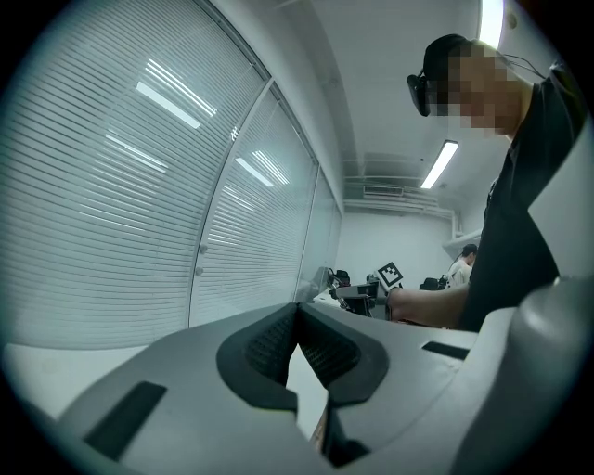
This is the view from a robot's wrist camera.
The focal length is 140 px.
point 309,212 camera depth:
171.1 centimeters
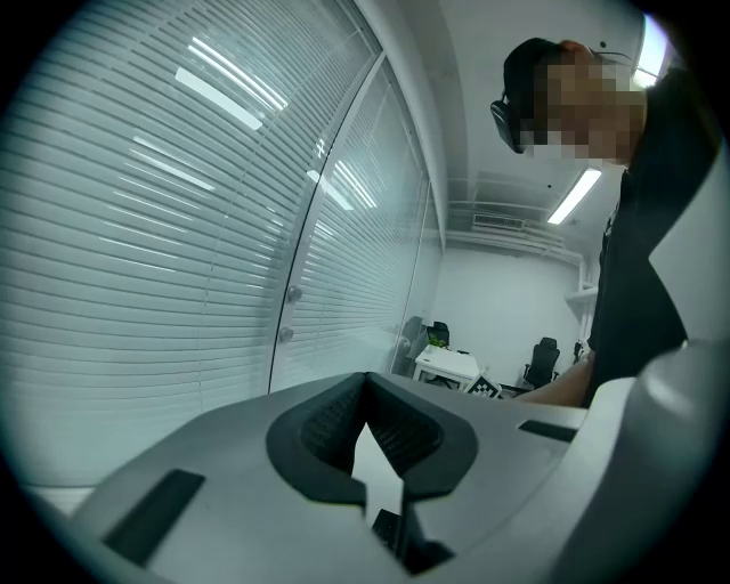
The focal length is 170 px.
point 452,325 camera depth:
352.4 centimeters
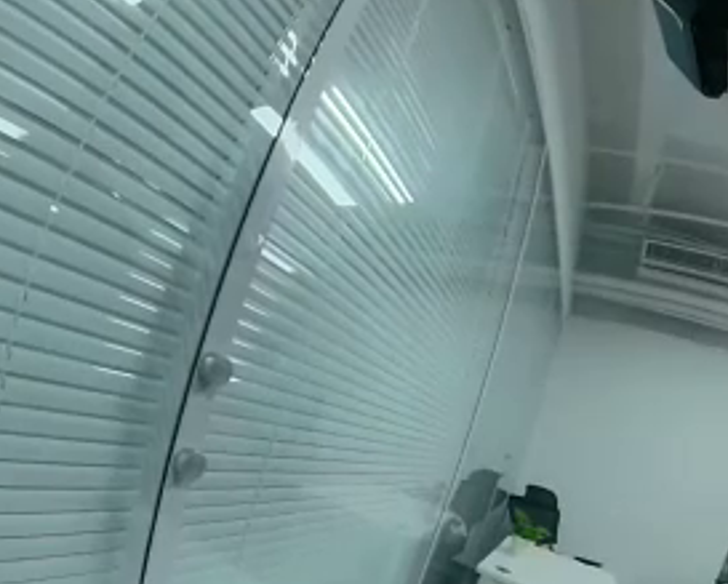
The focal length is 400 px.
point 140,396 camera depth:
34.4 centimeters
